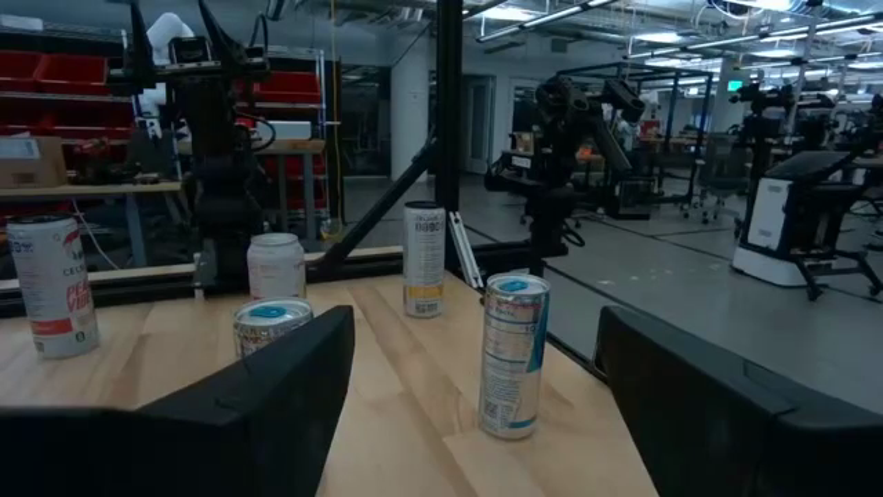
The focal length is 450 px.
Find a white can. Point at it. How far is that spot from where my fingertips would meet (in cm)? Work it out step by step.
Where the fingertips would meet: pixel (485, 330), depth ≈ 11.0 cm
White can: pixel (44, 235), depth ≈ 46.2 cm
Ahead = object depth - fingertip depth = 46.2 - 11.0 = 35.2 cm
Right of the fingertips ≈ -42.8 cm
Down from the fingertips ≈ -3.7 cm
Total distance = sqrt(ahead^2 + right^2 + down^2) = sqrt(35.2^2 + (-42.8)^2 + (-3.7)^2) = 55.5 cm
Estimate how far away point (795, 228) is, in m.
3.499
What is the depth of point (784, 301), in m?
3.286
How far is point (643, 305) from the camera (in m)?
3.098
